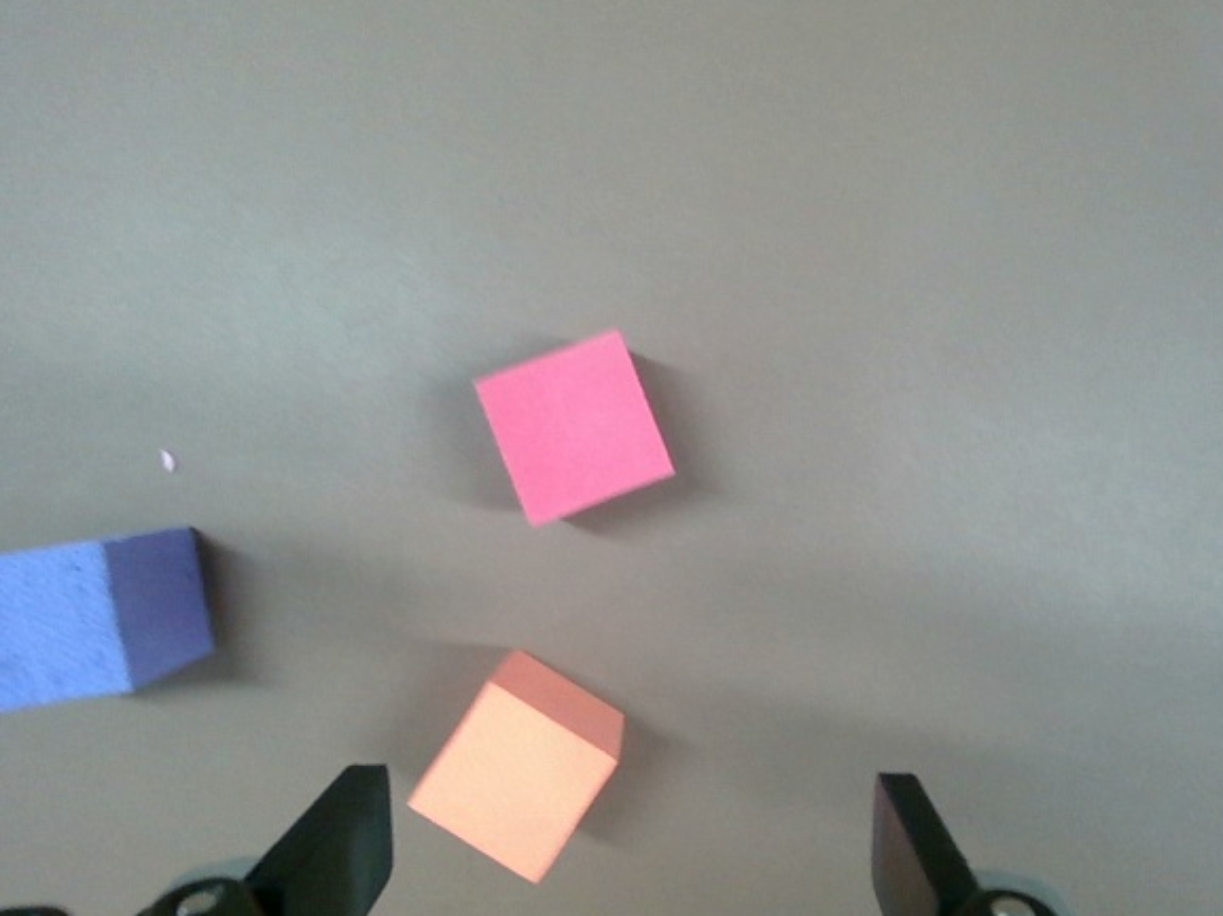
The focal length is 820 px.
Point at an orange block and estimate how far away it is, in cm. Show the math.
Position in the image: (516, 766)
Opposite edges: (471, 846), (577, 685)
Apparent size = √((577 − 471)² + (846 − 685)²) = 193 px
True size ≈ 8.0 cm
Distance from the camera = focal length × true size / apparent size = 820 × 8.0 / 193 = 34.0 cm
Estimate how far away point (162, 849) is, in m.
0.38
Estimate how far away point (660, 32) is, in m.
0.36
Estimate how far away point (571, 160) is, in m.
0.37
